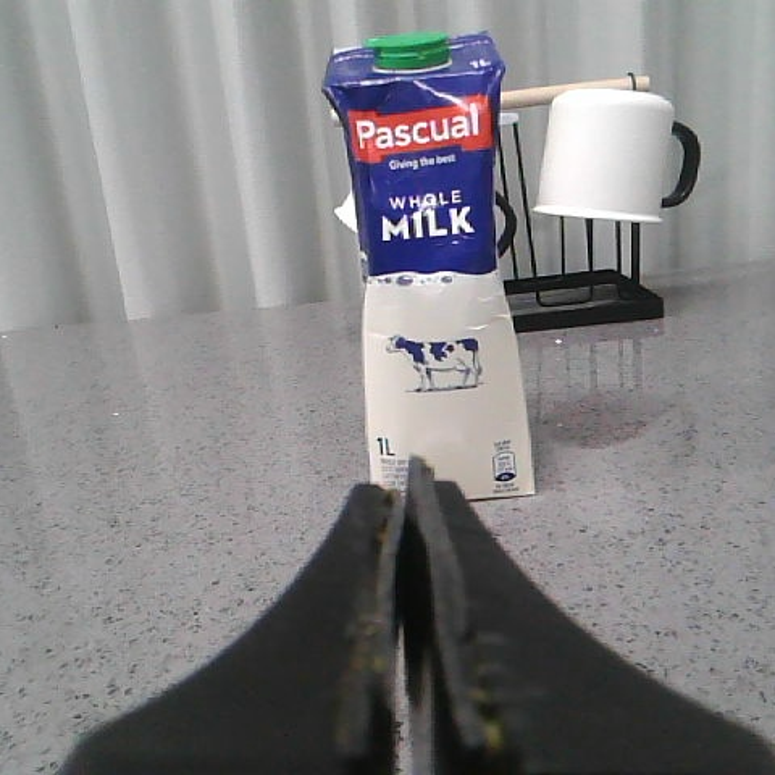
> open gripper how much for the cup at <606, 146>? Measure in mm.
86
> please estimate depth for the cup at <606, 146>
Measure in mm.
553
